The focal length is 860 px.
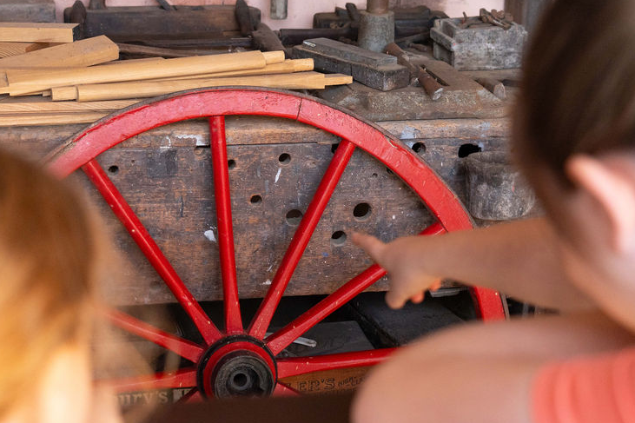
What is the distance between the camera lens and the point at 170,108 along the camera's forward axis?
6.00 ft

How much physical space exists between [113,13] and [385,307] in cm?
134

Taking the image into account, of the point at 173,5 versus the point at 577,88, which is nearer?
the point at 577,88

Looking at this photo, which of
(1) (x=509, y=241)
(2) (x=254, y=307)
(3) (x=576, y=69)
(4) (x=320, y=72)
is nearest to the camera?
(3) (x=576, y=69)

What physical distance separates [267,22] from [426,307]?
140 cm

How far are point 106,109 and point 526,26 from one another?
1744 millimetres

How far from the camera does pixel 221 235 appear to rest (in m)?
1.92

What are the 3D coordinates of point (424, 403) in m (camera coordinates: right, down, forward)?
(0.09, 0.15, 0.70)

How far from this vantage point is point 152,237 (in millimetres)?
1983

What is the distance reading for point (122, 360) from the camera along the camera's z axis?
2116mm

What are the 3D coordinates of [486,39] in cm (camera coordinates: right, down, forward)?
(47, -48, 244)

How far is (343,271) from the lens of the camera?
6.93 ft

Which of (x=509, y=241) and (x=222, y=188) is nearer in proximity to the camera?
(x=509, y=241)

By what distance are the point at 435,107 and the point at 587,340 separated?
1.29m

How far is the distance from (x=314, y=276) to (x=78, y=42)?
889 millimetres

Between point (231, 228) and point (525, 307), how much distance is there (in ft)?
2.97

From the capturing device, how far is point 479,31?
2440 mm

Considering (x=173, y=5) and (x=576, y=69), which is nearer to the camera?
(x=576, y=69)

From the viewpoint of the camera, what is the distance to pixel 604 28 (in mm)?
592

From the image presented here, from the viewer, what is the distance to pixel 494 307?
80.3 inches

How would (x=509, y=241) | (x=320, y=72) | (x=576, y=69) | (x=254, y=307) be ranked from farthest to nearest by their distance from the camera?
(x=254, y=307) > (x=320, y=72) > (x=509, y=241) > (x=576, y=69)

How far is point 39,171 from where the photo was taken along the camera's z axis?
65 cm

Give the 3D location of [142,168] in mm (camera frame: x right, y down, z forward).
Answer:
(-394, -96, 1930)
